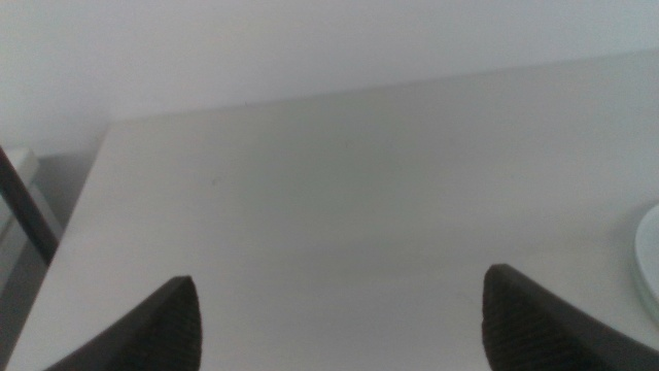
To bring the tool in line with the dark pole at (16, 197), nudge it left.
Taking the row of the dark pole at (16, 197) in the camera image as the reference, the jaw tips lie below it.
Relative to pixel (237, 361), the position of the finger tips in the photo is higher.
